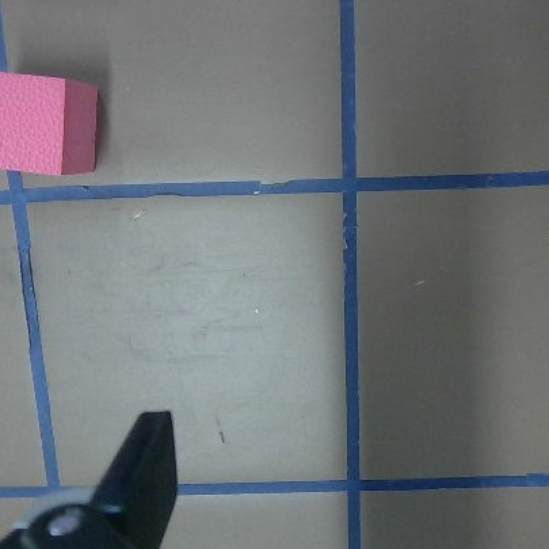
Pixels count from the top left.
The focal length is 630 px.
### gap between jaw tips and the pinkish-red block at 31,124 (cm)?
32.1cm

